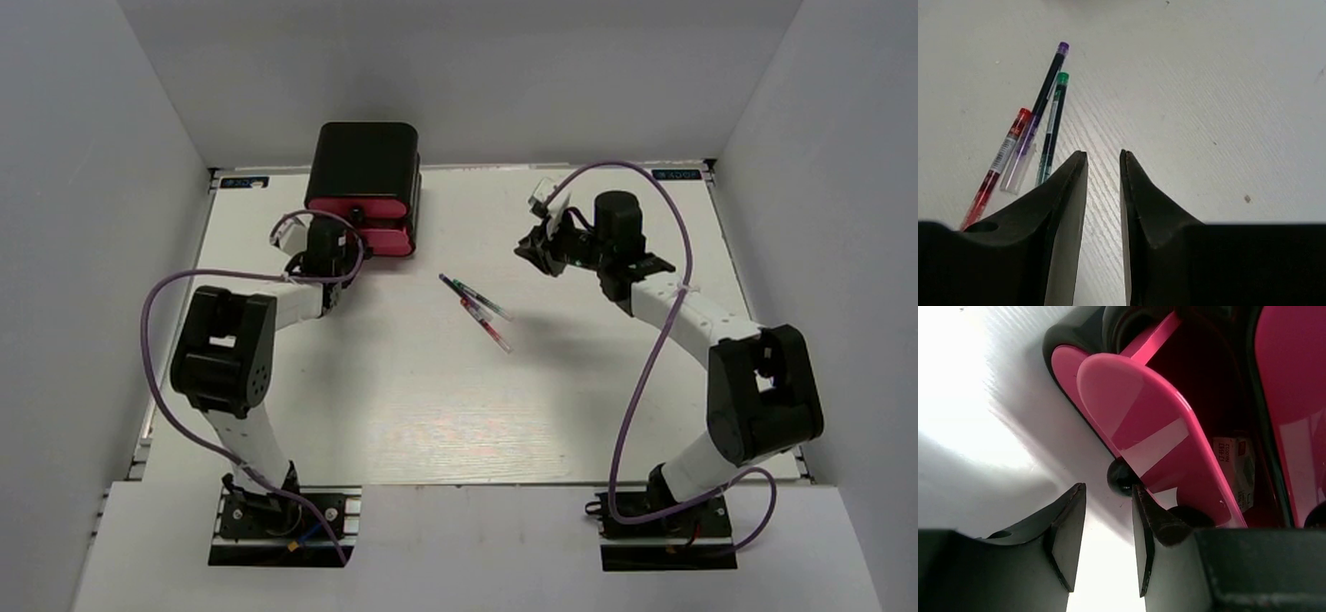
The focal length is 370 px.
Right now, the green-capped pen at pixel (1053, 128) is 17.1 centimeters from the gripper tips.
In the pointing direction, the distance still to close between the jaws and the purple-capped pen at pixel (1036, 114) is 12.2 centimeters.
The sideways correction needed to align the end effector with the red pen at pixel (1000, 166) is 8.9 centimeters to the left.
